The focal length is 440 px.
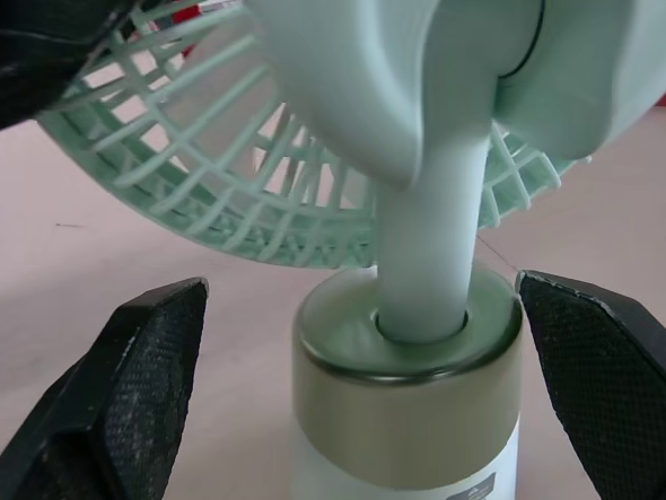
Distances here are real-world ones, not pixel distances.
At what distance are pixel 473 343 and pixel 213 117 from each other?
6.8 cm

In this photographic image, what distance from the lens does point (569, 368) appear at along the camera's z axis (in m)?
0.080

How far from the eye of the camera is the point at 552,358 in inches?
3.34

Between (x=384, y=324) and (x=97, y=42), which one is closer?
(x=97, y=42)

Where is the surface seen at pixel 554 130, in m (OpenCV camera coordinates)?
(0.031, -0.017, 0.063)

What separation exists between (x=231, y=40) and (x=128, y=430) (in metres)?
0.064

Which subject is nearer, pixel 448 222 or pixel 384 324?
pixel 448 222

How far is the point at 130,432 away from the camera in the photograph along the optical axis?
0.202 ft

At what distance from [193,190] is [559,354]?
77 millimetres

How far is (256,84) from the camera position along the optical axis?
0.257 ft

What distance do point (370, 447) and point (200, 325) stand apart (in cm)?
4.4

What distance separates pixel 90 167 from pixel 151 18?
0.029 metres

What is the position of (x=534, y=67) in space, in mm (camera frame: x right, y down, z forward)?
(28, -25, 61)

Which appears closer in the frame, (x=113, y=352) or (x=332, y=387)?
(x=113, y=352)

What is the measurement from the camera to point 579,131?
2.40 inches

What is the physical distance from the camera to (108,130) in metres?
0.080

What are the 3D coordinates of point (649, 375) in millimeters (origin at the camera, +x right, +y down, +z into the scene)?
(43, 17, 61)

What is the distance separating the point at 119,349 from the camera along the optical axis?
2.52 inches

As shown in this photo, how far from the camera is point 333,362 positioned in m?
0.092

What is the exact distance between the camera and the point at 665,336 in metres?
0.065

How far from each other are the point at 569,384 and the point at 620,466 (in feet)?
0.050
